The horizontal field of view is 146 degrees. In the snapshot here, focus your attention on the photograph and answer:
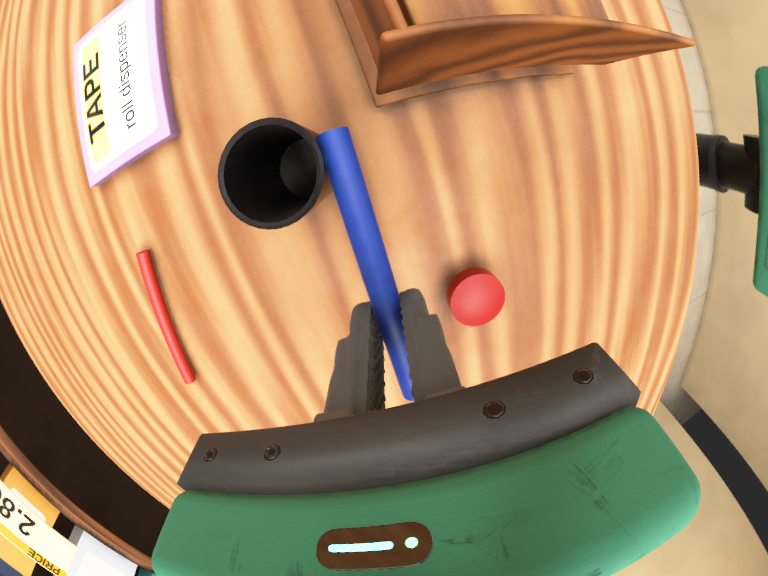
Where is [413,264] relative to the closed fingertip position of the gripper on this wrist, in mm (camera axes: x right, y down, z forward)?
(19, -30, 75)

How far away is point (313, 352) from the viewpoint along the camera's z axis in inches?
10.09

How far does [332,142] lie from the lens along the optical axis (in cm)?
10.8

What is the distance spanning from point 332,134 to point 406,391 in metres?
0.131

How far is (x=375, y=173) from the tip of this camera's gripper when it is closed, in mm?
103

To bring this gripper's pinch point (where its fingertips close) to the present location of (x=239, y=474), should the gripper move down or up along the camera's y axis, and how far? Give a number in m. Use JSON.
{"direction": "down", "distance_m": 0.031}

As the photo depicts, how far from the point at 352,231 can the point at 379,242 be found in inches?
0.49

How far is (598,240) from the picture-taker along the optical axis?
0.223 meters

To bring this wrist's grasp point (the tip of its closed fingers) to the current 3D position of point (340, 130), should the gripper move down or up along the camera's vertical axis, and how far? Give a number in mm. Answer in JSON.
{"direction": "up", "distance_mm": 75}

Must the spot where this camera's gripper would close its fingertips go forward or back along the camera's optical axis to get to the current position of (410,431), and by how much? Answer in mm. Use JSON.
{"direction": "back", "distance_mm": 96}

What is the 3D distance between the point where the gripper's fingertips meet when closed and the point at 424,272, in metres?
0.086

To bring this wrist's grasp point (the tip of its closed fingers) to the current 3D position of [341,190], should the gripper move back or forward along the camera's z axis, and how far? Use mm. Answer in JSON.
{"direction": "back", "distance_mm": 36}

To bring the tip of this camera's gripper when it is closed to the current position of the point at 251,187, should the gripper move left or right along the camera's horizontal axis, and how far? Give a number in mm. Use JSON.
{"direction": "left", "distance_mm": 72}

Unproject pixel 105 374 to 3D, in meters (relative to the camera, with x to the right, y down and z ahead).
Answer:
(-0.372, 0.116, 0.268)

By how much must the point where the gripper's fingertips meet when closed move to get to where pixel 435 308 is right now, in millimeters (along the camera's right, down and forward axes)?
(39, 4, 91)

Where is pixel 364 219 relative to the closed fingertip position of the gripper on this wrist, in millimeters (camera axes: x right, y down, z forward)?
(-11, -40, -31)

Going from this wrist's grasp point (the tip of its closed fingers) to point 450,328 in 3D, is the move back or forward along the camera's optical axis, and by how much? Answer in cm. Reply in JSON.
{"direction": "forward", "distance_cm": 10.0}

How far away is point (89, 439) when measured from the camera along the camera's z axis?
0.727 m

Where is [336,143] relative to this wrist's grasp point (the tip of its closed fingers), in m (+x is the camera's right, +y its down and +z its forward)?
(-0.022, -0.069, -0.044)
